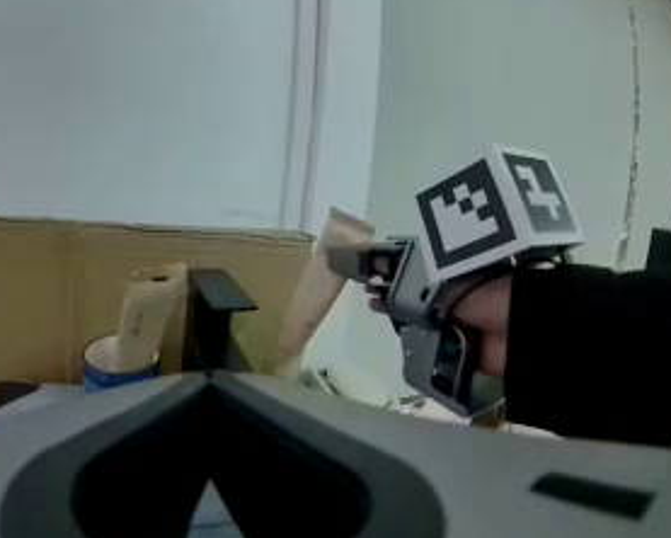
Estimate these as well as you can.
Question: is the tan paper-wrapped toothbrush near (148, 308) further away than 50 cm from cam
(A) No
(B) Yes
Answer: (A) No

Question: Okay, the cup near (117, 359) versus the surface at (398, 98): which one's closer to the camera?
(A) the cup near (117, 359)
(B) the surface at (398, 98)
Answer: (A) the cup near (117, 359)

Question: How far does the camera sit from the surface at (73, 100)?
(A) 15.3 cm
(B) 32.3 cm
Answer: (B) 32.3 cm

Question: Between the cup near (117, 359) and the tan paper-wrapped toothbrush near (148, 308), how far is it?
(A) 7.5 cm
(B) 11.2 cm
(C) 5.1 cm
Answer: (A) 7.5 cm

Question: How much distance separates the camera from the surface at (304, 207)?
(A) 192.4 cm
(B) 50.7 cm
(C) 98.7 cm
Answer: (B) 50.7 cm

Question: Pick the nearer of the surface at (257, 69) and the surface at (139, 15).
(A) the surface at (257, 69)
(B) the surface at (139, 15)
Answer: (B) the surface at (139, 15)

